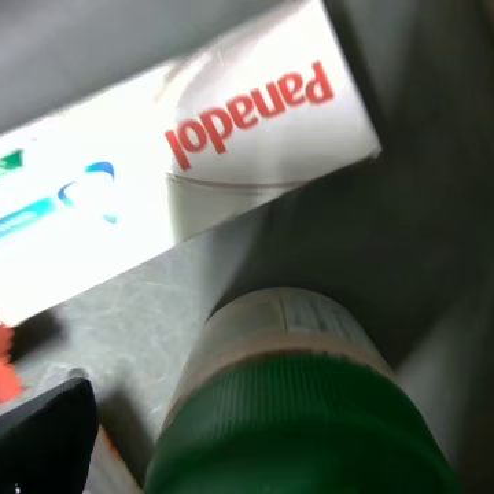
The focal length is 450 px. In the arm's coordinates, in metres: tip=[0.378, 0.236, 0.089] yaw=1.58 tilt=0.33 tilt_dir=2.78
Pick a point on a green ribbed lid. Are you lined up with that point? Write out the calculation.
Green ribbed lid: at (298, 424)
Where the gripper would land: (299, 404)
Error right in the picture ≈ -0.003 m
Error up in the picture ≈ 0.006 m (measured in the arm's xy plane; from this camera angle, the point appears below the landing spot)
Picture right, in the arm's axes = (cos(yaw), sin(yaw)) = (cos(1.58), sin(1.58)) = (-0.009, 1.000)
Picture up, in the arm's axes = (-sin(yaw), cos(yaw)) = (-1.000, -0.009)
Move = error right * picture right + error up * picture up = -0.003 * (-0.009, 1.000) + 0.006 * (-1.000, -0.009) = (-0.006, -0.003) m
Target = tip + move = (0.378, 0.236) + (-0.006, -0.003) = (0.372, 0.233) m
Distance to move = sqrt((-0.006)^2 + (-0.003)^2) = 0.007 m
Lined up (within 0.02 m)? 0.007 < 0.02, so yes
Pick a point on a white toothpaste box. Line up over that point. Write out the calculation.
White toothpaste box: at (61, 203)
Where the gripper would land: (299, 404)
Error right in the picture ≈ -0.061 m
Error up in the picture ≈ 0.041 m
Picture right, in the arm's axes = (cos(yaw), sin(yaw)) = (cos(1.58), sin(1.58)) = (-0.009, 1.000)
Picture up, in the arm's axes = (-sin(yaw), cos(yaw)) = (-1.000, -0.009)
Move = error right * picture right + error up * picture up = -0.061 * (-0.009, 1.000) + 0.041 * (-1.000, -0.009) = (-0.040, -0.061) m
Target = tip + move = (0.378, 0.236) + (-0.040, -0.061) = (0.338, 0.175) m
Distance to move = sqrt((-0.040)^2 + (-0.061)^2) = 0.073 m
Lined up before moving (within 0.02 m)? 0.073 >= 0.02, so no
